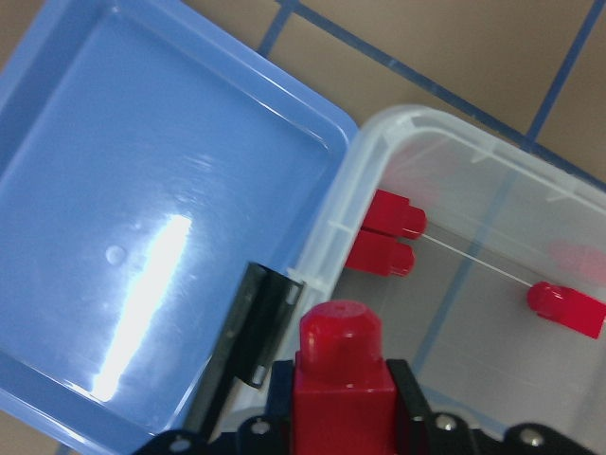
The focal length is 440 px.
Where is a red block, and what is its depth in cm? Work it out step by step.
Position in the image: (340, 374)
Edges: (294, 377), (391, 377)
Size in pixels = 391 - 294 = 97 px
Actual size ≈ 3.1 cm
Depth = focal length · actual size / size in pixels = 440 · 3.1 / 97 = 14.1 cm
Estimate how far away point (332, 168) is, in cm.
37.1
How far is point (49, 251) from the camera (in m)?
0.357
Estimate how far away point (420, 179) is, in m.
0.311
